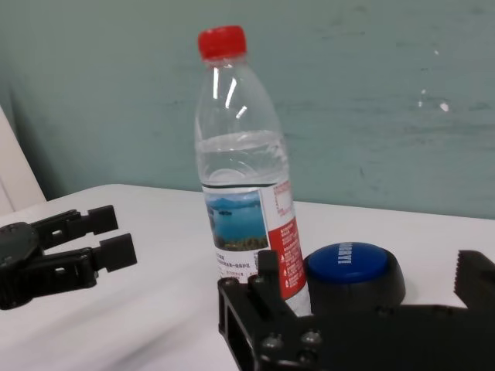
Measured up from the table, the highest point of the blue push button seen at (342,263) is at 0.042 metres.
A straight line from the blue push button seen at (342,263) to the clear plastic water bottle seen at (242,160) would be 0.129 metres long.
